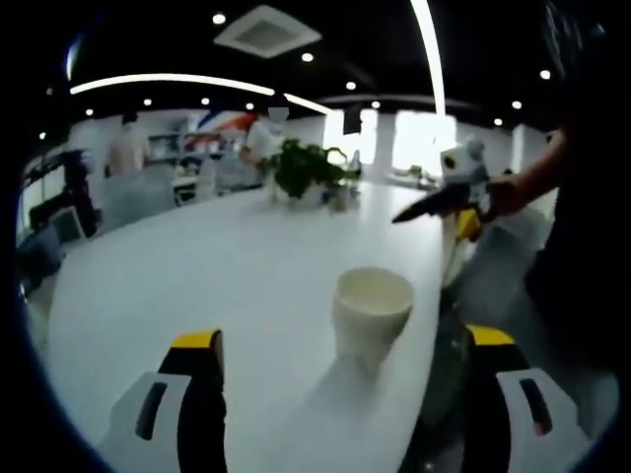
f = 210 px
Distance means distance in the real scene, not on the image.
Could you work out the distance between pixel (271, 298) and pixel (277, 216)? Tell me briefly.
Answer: Roughly 20.0in in a straight line.
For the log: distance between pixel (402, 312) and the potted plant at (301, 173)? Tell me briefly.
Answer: It comes to 29.2in.
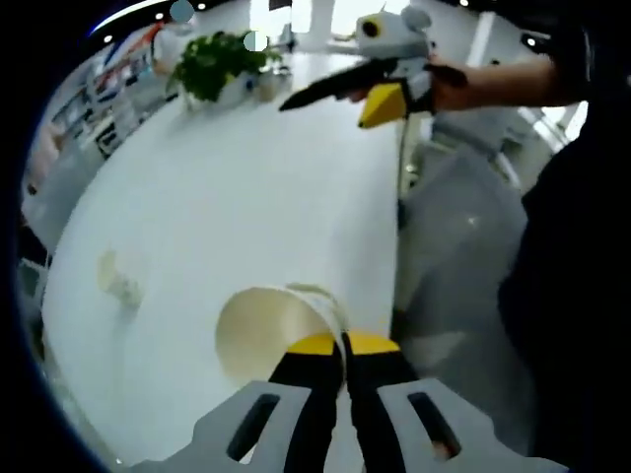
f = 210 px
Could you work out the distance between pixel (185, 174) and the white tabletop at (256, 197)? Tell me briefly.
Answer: Roughly 8.6in in a straight line.
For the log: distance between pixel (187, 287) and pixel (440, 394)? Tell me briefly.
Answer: It comes to 12.7in.
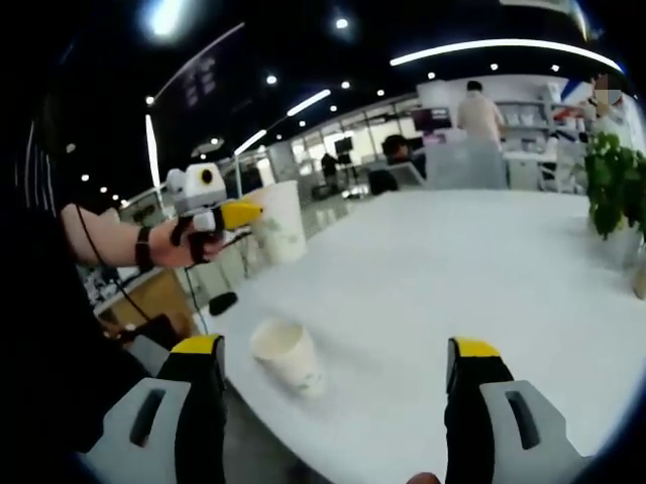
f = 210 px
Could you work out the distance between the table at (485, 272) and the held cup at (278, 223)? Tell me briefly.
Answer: Roughly 16.5in in a straight line.
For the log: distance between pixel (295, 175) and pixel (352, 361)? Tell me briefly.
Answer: It comes to 228.1in.
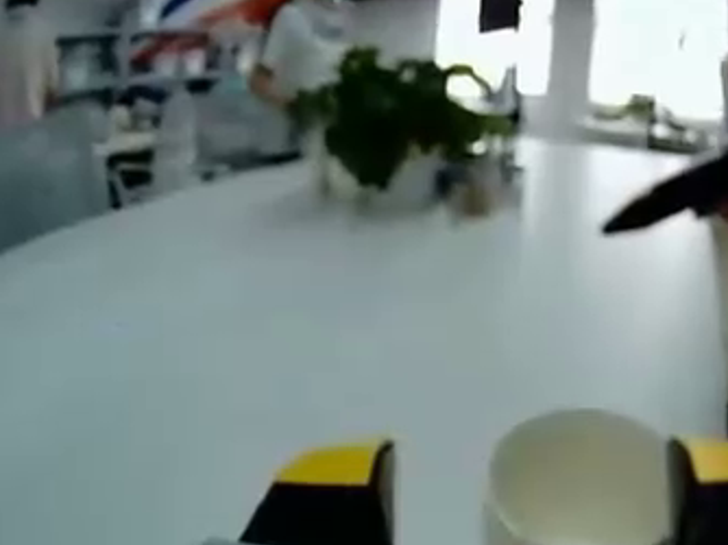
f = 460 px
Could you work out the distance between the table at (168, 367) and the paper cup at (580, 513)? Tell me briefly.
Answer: Roughly 15.8in in a straight line.
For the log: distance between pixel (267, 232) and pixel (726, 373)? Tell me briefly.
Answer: It comes to 28.3in.
